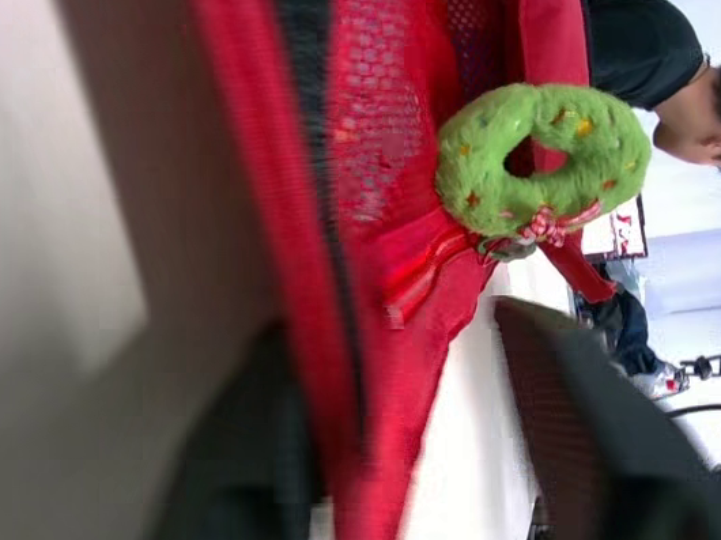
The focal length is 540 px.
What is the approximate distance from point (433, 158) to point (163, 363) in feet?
0.342

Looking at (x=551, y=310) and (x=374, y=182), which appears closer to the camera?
(x=551, y=310)

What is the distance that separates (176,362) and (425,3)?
14.5 centimetres

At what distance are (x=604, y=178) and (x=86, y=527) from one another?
0.512 ft

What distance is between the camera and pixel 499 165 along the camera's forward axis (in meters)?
0.163

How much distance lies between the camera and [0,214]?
0.067m

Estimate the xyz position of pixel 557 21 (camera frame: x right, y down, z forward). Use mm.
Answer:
(75, -95, 201)

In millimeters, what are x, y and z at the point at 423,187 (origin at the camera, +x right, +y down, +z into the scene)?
(19, -24, 155)

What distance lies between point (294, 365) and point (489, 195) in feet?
0.355

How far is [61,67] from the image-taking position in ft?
0.250

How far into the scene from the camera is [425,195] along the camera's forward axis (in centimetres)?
15.6

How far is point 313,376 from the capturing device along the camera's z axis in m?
0.074

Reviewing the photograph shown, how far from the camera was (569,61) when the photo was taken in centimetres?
20.8

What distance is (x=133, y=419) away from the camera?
0.080m

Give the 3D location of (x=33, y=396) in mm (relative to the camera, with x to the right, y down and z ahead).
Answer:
(-42, 16, 68)

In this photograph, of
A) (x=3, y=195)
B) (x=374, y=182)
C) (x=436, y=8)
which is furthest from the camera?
(x=436, y=8)

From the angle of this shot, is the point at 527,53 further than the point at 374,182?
Yes

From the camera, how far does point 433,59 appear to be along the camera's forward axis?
7.14 inches

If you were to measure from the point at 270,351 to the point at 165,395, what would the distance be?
0.070 ft

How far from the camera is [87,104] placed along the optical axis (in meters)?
0.079

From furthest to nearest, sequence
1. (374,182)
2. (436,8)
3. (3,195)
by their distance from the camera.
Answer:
(436,8) > (374,182) > (3,195)

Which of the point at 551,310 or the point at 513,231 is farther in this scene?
the point at 513,231

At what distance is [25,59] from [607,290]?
20.3 centimetres
